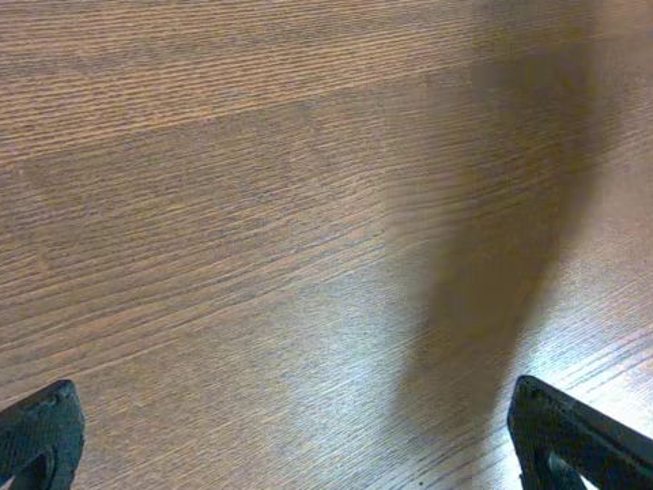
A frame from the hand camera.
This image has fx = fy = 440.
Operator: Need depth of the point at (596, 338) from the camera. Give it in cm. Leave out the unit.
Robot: 36.3
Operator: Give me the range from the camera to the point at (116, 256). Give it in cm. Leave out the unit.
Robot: 21.0
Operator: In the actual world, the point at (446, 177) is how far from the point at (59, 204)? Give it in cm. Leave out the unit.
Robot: 23.1
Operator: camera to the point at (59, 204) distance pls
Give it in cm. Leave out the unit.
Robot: 19.9
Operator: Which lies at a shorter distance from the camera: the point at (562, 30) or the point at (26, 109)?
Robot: point at (26, 109)
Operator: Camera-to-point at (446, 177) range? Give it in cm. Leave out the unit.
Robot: 30.0
